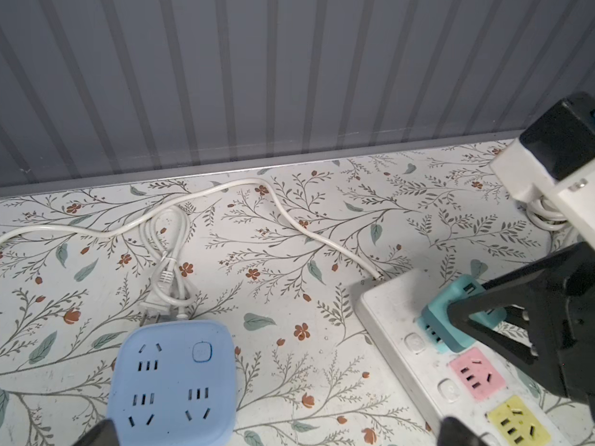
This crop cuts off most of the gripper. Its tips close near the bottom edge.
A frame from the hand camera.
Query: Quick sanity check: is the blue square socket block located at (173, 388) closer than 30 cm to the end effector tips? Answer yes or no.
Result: yes
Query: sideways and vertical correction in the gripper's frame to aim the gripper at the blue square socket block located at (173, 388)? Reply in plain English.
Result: The in-plane displacement from the gripper axis to the blue square socket block located at (173, 388) amounts to 8.0 cm to the left and 11.7 cm down.
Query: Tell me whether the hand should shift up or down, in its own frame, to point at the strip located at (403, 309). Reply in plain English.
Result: For pointing at the strip located at (403, 309), the required vertical shift in the gripper's frame is down.
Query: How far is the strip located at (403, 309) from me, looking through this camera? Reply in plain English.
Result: It's about 30.1 cm away.
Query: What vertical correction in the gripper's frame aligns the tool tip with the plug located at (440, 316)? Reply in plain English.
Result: The up/down move of the end effector in its own frame that lines it up with the plug located at (440, 316) is 6.7 cm down.
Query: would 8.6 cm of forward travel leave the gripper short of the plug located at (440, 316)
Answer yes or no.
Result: yes
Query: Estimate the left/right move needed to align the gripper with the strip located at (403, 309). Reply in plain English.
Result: Roughly 12.1 cm to the right for the strip located at (403, 309).
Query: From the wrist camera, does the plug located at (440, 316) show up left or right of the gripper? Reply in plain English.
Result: The answer is right.
